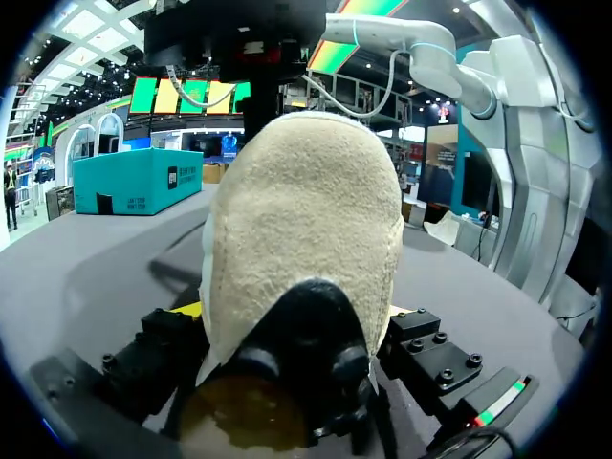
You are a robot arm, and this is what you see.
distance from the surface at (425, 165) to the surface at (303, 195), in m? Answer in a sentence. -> A straight line from the surface at (425, 165) to the surface at (303, 195) would be 5.130 m long.
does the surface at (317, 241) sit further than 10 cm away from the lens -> No
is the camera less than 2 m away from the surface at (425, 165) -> No
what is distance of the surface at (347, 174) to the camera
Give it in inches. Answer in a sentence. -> The z-distance from the camera to the surface at (347, 174) is 2.4 in.
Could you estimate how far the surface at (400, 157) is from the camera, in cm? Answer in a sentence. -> The surface at (400, 157) lies at roughly 244.8 cm from the camera.
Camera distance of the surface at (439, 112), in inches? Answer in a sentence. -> The camera sees the surface at (439, 112) at a depth of 122.1 in.
